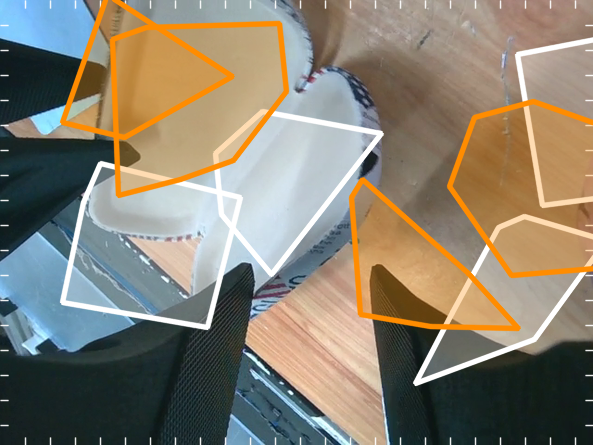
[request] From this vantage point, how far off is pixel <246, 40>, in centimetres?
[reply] About 14.8 cm
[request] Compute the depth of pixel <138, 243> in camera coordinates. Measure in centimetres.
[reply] About 31.2 cm
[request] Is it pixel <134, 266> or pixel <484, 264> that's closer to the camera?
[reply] Pixel <484, 264>
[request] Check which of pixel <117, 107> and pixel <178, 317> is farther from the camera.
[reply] Pixel <117, 107>
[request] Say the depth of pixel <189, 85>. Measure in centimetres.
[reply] About 16.1 cm
